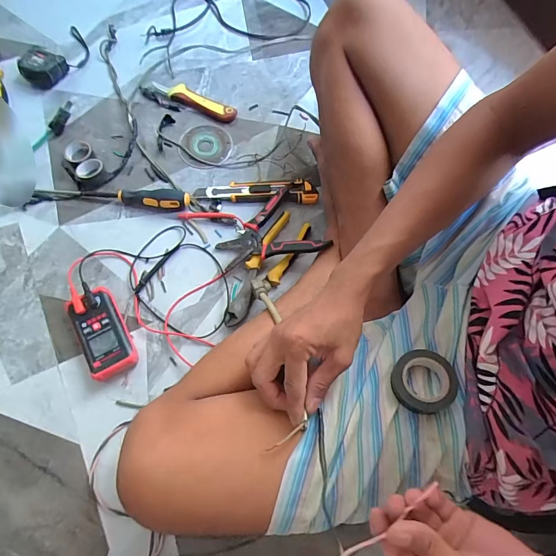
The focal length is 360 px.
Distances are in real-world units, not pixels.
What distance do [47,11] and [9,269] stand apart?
60.5 cm

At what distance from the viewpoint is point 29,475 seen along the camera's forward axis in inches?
17.48

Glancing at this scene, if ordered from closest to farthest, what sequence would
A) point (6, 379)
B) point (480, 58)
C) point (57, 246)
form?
point (6, 379) → point (57, 246) → point (480, 58)

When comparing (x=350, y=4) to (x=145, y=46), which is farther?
(x=145, y=46)

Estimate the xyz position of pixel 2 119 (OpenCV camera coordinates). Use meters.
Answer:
(-0.461, -0.265, 0.600)

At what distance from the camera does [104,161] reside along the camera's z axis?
0.594m

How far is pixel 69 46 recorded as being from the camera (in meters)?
0.673

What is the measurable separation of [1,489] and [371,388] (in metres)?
0.462

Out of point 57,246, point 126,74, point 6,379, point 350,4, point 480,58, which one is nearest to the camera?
point 350,4

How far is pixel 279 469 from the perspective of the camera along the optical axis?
0.320 metres

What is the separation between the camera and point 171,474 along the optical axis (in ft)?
1.030

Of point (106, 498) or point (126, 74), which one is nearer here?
point (106, 498)

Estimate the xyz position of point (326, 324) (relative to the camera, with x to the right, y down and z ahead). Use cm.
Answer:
(4.5, 4.3, 33.1)

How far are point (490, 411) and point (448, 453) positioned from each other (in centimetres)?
5.7

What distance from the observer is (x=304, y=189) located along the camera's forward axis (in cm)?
58.5

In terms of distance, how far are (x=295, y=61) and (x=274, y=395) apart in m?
0.638

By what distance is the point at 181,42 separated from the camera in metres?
0.676

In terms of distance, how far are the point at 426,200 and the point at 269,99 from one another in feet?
1.424

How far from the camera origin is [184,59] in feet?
2.190

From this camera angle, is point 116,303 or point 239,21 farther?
point 239,21

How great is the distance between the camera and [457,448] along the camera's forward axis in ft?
1.134

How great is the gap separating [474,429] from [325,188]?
36.7 centimetres

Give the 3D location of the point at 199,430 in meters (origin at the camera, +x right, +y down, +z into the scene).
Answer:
(-0.074, 0.143, 0.335)
